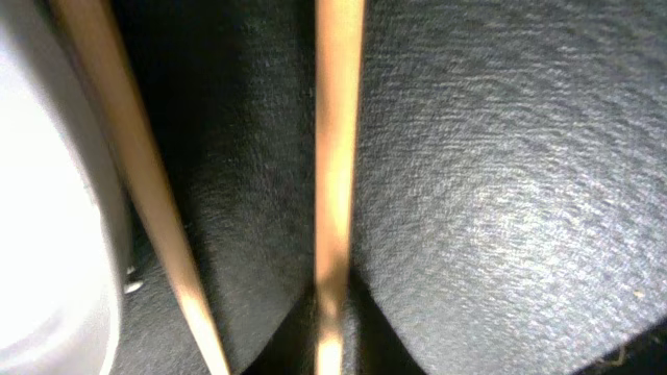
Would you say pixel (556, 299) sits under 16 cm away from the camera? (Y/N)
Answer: Y.
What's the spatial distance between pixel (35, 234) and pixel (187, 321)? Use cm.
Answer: Roughly 4.4 cm.
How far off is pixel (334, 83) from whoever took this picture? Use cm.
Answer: Roughly 6.3 cm.
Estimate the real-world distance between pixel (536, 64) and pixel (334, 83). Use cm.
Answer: Roughly 3.9 cm.
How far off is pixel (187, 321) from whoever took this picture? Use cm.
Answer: Roughly 9.9 cm.
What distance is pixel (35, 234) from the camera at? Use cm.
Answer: Roughly 8.1 cm.
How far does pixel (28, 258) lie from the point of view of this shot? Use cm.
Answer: Roughly 8.5 cm.
